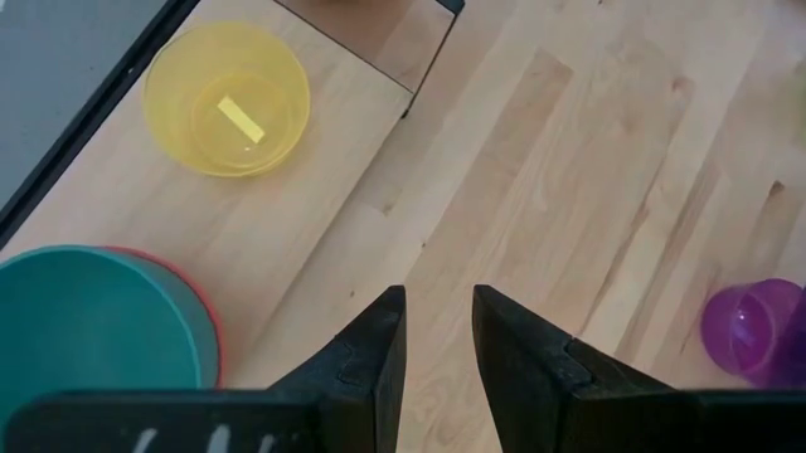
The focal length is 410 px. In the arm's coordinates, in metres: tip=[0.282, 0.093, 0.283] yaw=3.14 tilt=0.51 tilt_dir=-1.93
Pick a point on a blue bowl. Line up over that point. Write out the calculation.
Blue bowl: pixel (107, 329)
Spot straight below the gripper: (360, 286)
Error right in the picture ≈ -0.178 m
Error up in the picture ≈ -0.027 m
Picture right, in the arm's axes = (cos(yaw), sin(yaw)) = (cos(3.14), sin(3.14)) = (-1.000, 0.002)
Picture up, in the arm's axes = (-sin(yaw), cos(yaw)) = (-0.002, -1.000)
Move = error right × picture right + error up × picture up = -0.178 × (-1.000, 0.002) + (-0.027) × (-0.002, -1.000) = (0.178, 0.027) m
Goal = tip + move = (0.282, 0.093) + (0.178, 0.027) = (0.460, 0.120) m
Length of the move = √(0.178² + 0.027²) = 0.180 m
Already lined up (within 0.02 m)? 0.180 ≥ 0.02, so no
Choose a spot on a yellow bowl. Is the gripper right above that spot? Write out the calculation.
Yellow bowl: pixel (228, 92)
Spot straight below the gripper: (360, 286)
Error right in the picture ≈ -0.116 m
Error up in the picture ≈ 0.162 m
Picture right, in the arm's axes = (cos(yaw), sin(yaw)) = (cos(3.14), sin(3.14)) = (-1.000, 0.002)
Picture up, in the arm's axes = (-sin(yaw), cos(yaw)) = (-0.002, -1.000)
Move = error right × picture right + error up × picture up = -0.116 × (-1.000, 0.002) + 0.162 × (-0.002, -1.000) = (0.116, -0.162) m
Goal = tip + move = (0.282, 0.093) + (0.116, -0.162) = (0.398, -0.069) m
Length of the move = √(0.116² + (-0.162)²) = 0.199 m
Lined up (within 0.02 m)? 0.199 ≥ 0.02, so no
